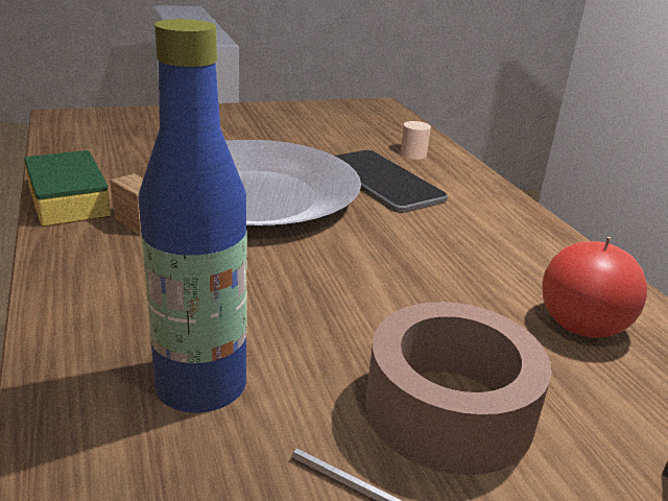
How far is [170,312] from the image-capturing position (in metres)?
0.384

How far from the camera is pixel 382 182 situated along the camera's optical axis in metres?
0.740

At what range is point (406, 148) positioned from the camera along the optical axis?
83.0cm

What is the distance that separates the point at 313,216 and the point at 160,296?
0.865 ft

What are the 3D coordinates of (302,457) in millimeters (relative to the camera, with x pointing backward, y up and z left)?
(-385, -121, 19)

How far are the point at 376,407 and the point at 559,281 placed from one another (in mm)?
184

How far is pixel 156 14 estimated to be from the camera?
6.921 feet

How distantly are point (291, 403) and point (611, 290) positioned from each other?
0.244 metres

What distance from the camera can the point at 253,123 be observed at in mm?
908

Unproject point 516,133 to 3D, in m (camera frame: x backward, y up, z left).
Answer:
(-2.830, 0.507, -0.787)

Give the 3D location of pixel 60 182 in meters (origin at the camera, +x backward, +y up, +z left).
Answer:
(-0.624, 0.064, 0.256)

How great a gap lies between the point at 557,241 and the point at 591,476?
311 mm

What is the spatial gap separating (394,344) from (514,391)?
7.8 cm

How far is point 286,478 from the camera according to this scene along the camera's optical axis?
37.8cm

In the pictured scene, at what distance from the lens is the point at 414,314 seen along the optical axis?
0.445m

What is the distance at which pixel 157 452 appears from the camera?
15.33 inches

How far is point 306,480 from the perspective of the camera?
0.377m

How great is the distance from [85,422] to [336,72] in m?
2.592
